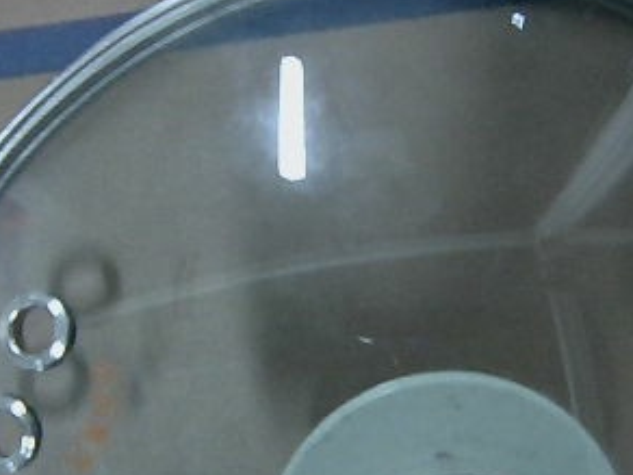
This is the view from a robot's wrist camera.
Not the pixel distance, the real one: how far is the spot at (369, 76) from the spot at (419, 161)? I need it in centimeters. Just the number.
2.1

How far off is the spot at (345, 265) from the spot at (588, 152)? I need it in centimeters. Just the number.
5.8

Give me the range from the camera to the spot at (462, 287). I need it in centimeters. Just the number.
21.8

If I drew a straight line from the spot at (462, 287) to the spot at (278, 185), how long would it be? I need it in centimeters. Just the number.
4.6

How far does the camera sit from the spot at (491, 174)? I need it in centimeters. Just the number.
21.6

